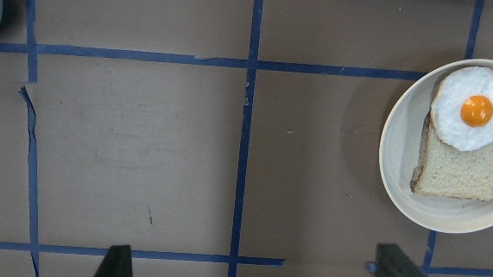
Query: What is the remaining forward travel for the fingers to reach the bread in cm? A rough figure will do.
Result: 29cm
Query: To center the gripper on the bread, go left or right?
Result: right
